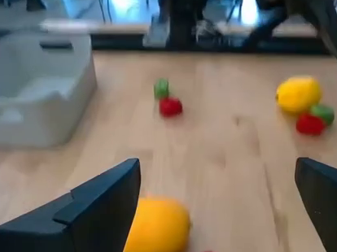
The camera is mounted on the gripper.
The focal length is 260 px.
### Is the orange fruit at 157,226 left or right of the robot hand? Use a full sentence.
Horizontally, the orange fruit at 157,226 is offset from the gripper to the left.

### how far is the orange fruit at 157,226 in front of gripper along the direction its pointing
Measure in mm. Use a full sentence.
Along where the gripper points, the separation between its tips and the orange fruit at 157,226 is 76 mm.

